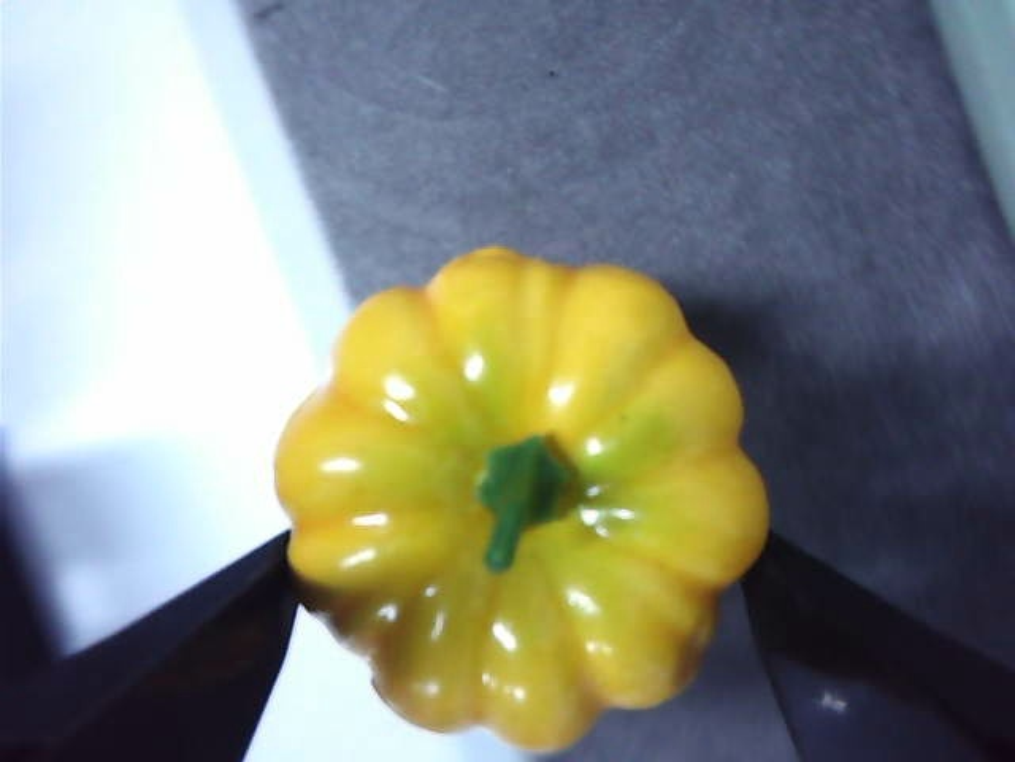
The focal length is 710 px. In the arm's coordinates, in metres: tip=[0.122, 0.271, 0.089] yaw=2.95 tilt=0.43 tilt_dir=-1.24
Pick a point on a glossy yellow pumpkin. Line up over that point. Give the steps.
Glossy yellow pumpkin: at (520, 496)
Going straight down, the gripper lands at: (525, 550)
Error right in the picture ≈ 0.006 m
Error up in the picture ≈ 0.014 m
Picture right, in the arm's axes = (cos(yaw), sin(yaw)) = (cos(2.95), sin(2.95)) = (-0.982, 0.190)
Picture up, in the arm's axes = (-sin(yaw), cos(yaw)) = (-0.190, -0.982)
Move = error right × picture right + error up × picture up = 0.006 × (-0.982, 0.190) + 0.014 × (-0.190, -0.982) = (-0.009, -0.013) m
Goal = tip + move = (0.122, 0.271) + (-0.009, -0.013) = (0.113, 0.258) m
Distance to move = √((-0.009)² + (-0.013)²) = 0.016 m
Lined up to begin with (within 0.02 m)? 0.016 < 0.02, so yes
